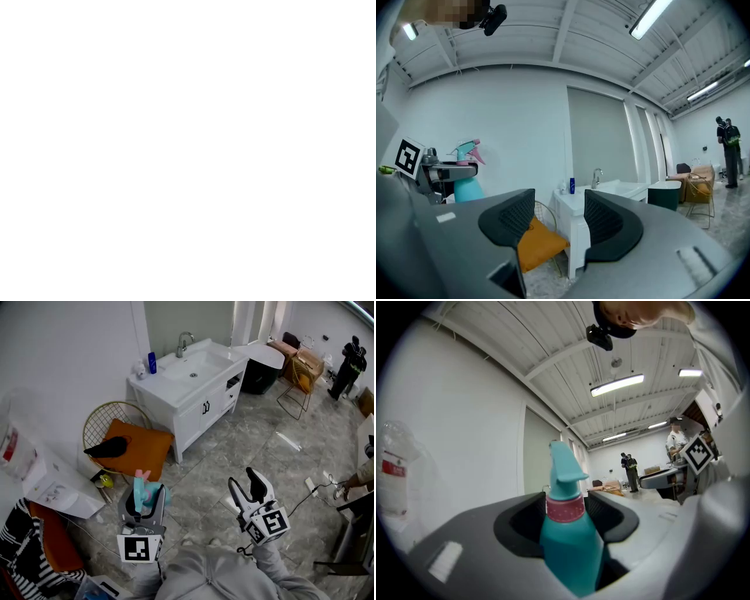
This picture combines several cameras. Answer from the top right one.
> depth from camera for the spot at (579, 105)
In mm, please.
1605 mm
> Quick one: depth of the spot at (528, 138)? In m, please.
1.082 m
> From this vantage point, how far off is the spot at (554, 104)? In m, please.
1.281 m
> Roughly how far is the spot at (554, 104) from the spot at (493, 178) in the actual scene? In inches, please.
48.0 in
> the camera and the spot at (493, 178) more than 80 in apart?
no
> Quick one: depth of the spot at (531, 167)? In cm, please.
102.6 cm
